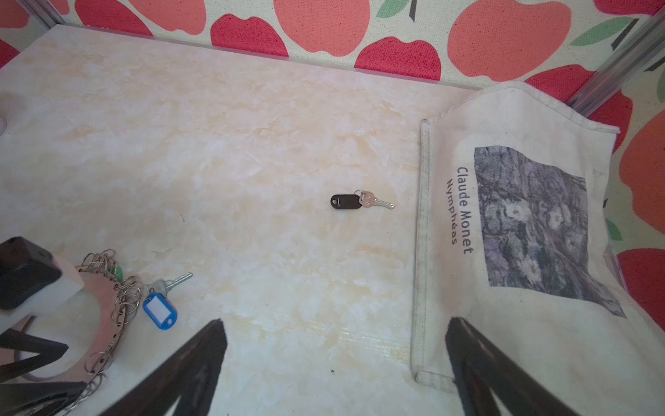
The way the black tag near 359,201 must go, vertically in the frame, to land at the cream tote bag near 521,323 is down.
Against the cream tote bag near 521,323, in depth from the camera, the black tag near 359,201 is farther.
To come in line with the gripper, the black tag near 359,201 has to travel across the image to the left.
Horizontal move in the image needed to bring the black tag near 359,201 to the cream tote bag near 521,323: right.
